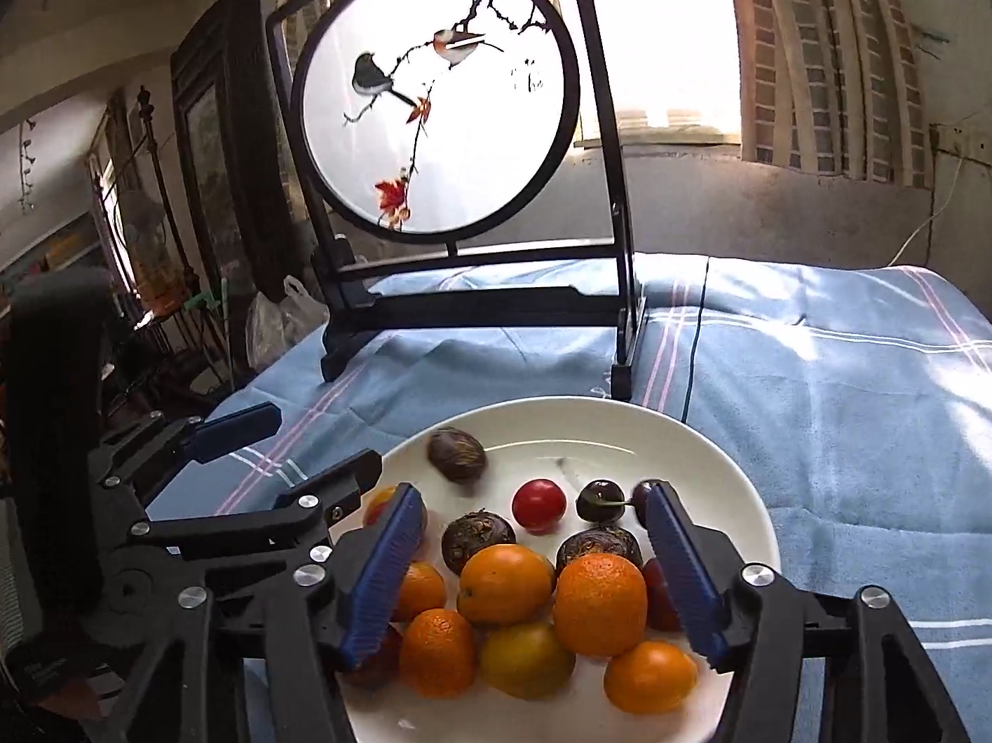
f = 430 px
Wider than 60 millimeters? I mean the red tomato at (539, 502). -> no
If I'm looking through this camera, how far away is the small orange fruit at (437, 644) in millimeters? Use a full sentence. -> From the lens, the small orange fruit at (437, 644) is about 155 millimeters away.
The red tomato at (539, 502) — depth in millimeters? Use a full sentence. -> The red tomato at (539, 502) has a depth from the camera of 236 millimeters.
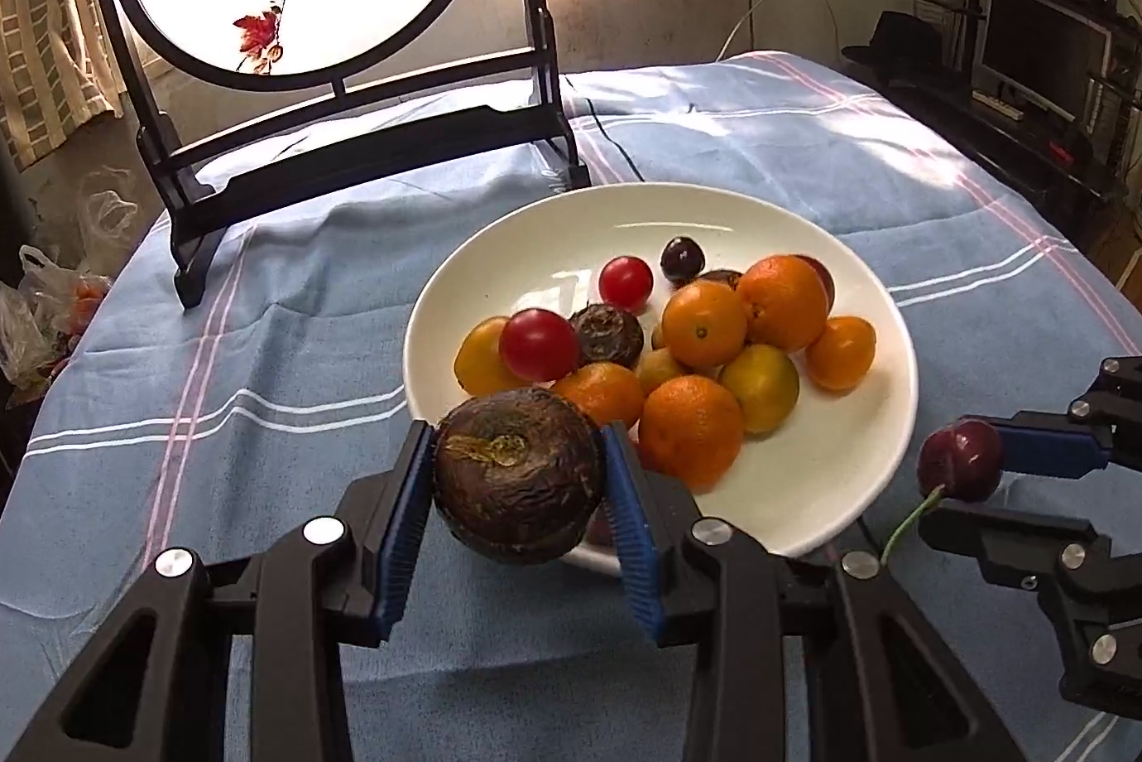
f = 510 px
Wider than 20 millimeters? I mean the dark purple fruit at (515, 492). -> yes
If I'm looking through this camera, how far away is the dark purple fruit at (515, 492) in millimeters? Use a full sentence. -> From the lens, the dark purple fruit at (515, 492) is about 98 millimeters away.
The white plate — depth in millimeters? Use a full sentence. -> The white plate has a depth from the camera of 183 millimeters.
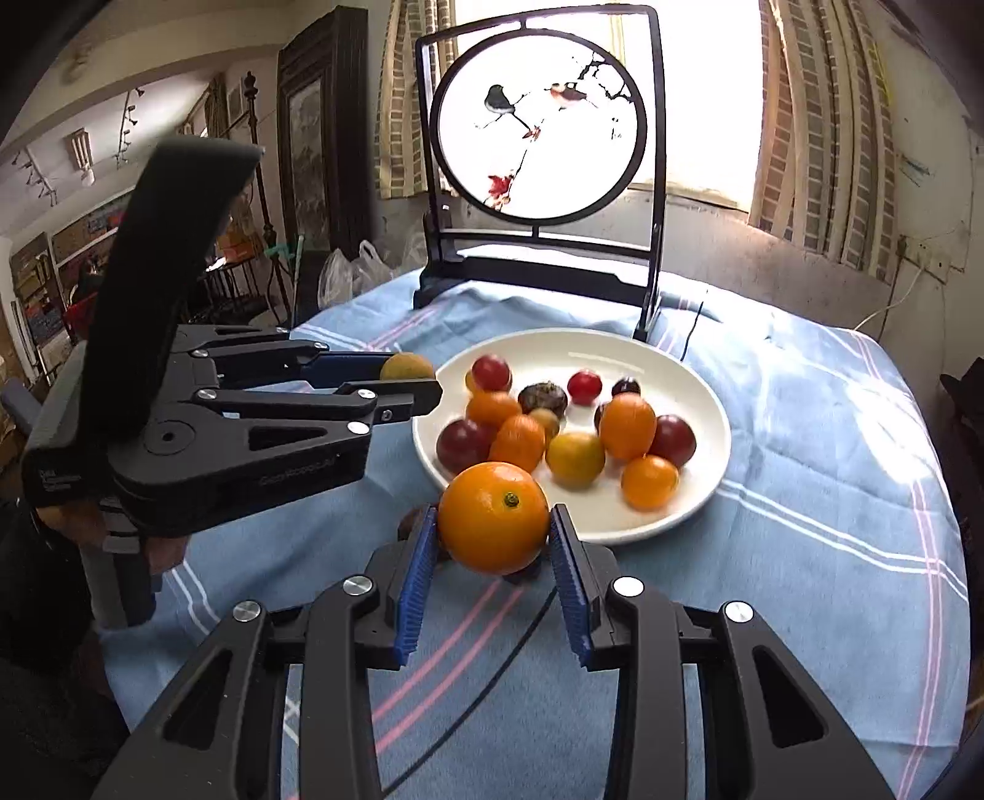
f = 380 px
Wider than 19 millimeters? I mean the small orange fruit at (493, 515). -> yes
If I'm looking through this camera, how far away is the red tomato at (490, 373) in millimeters? Use a full sentence. -> From the lens, the red tomato at (490, 373) is about 296 millimeters away.
The white plate — depth in millimeters? Use a full sentence. -> The white plate has a depth from the camera of 386 millimeters.
